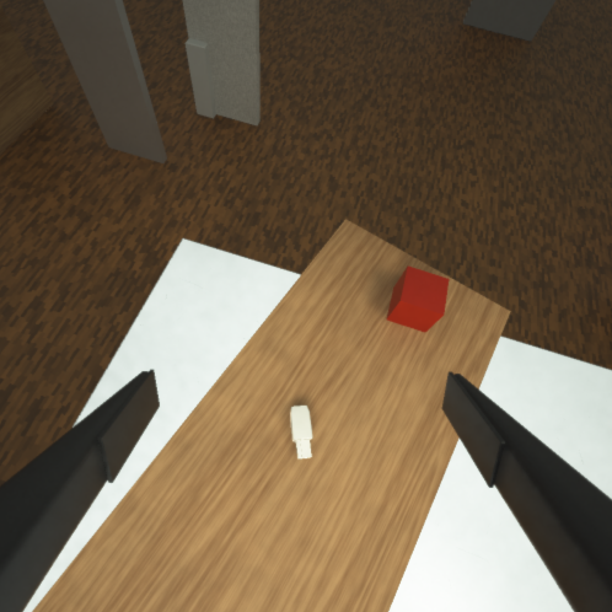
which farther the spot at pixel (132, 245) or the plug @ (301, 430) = The spot at pixel (132, 245).
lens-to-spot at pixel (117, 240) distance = 128 cm.
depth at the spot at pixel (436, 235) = 146 cm.
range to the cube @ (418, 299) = 35 cm.
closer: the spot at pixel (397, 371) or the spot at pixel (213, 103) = The spot at pixel (397, 371).
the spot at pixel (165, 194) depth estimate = 140 cm.
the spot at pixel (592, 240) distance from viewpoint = 155 cm.
